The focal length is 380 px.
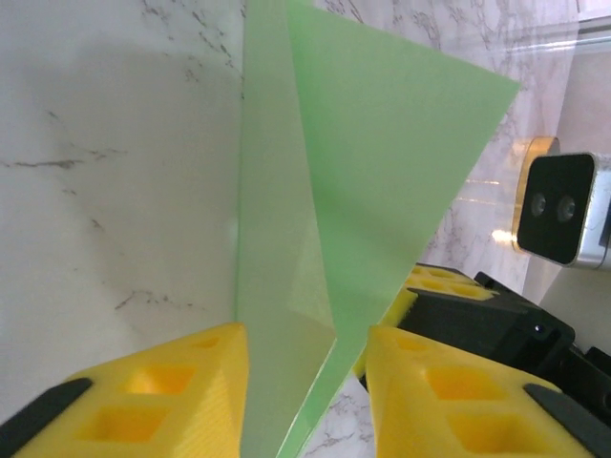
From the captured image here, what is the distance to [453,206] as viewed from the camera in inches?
11.12

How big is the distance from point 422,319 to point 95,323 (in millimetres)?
95

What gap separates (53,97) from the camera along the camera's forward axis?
8.1cm

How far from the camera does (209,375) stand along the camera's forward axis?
0.065m

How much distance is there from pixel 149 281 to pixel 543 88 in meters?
0.518

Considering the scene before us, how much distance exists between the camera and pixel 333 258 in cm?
11.7

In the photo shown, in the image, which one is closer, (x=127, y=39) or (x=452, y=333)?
(x=127, y=39)

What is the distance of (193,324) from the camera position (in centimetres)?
11.9

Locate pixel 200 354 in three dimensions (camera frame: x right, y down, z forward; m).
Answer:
(-0.020, 0.025, 0.073)

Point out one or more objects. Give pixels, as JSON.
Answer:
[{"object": "folded paper", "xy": [382, 143]}]

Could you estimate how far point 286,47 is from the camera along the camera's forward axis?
12.6 centimetres

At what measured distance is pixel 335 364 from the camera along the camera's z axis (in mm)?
122

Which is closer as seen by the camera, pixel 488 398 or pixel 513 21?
pixel 488 398

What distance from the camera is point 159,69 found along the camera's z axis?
0.097 metres

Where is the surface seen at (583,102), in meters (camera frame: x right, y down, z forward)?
(0.448, -0.200, 0.593)

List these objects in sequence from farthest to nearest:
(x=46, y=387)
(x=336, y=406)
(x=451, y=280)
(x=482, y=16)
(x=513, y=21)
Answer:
1. (x=513, y=21)
2. (x=482, y=16)
3. (x=336, y=406)
4. (x=451, y=280)
5. (x=46, y=387)

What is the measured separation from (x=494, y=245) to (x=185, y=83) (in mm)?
383

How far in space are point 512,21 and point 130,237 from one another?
0.357 meters
